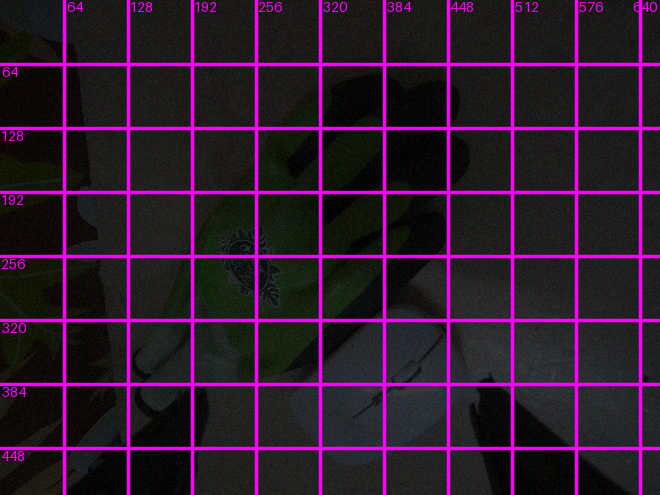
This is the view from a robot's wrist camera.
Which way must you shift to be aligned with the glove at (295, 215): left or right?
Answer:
Left, that's it.
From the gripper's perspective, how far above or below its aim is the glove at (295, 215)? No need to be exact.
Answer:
It's 4 centimetres up.
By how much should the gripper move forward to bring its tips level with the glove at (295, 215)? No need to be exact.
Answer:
Approx. 6 centimetres.
